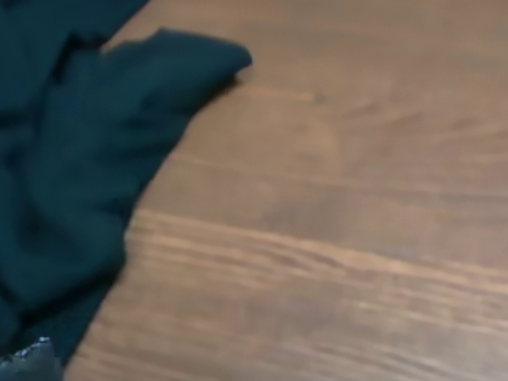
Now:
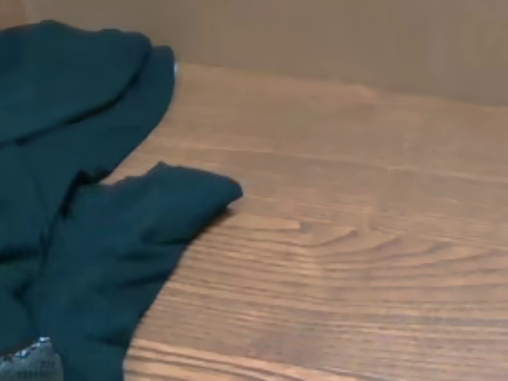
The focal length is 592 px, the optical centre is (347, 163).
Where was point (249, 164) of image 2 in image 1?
[260, 32]
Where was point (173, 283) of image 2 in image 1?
[178, 154]
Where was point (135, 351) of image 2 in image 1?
[137, 222]
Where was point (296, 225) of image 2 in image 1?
[311, 97]
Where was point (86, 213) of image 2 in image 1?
[81, 78]
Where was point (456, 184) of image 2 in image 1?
[484, 58]
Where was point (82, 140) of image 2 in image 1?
[77, 4]
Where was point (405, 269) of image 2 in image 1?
[429, 145]
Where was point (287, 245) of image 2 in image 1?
[301, 118]
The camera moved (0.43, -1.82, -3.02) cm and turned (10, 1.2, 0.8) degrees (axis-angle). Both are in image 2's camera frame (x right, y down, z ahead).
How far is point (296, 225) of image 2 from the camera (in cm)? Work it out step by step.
In image 1: (311, 97)
Lens distortion: small
Without the rotation = (311, 97) rotated by (-10, -1.2, -0.8) degrees = (298, 201)
Disparity in y = 201 − 225 = -24 px
Pixels from centre = 201 − 163 = 38 px
Depth = (focal length × move down − pixels from centre × move ahead) ÷ disparity = (592 × (-1.82) − 38 × (-3.02)) ÷ (-24) = (-1077.44 − (-114.76)) ÷ (-24) = -962.68 ÷ (-24) = 40.1 cm
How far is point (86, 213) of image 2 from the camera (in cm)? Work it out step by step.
In image 1: (81, 78)
Lens distortion: small
Without the rotation = (81, 78) rotated by (-10, -1.2, -0.8) degrees = (68, 185)
Disparity in y = 185 − 213 = -28 px
Pixels from centre = 185 − 163 = 22 px
Depth = (focal length × move down − pixels from centre × move ahead) ÷ disparity = (592 × (-1.82) − 22 × (-3.02)) ÷ (-28) = (-1077.44 − (-66.44)) ÷ (-28) = -1011 ÷ (-28) = 36.1 cm
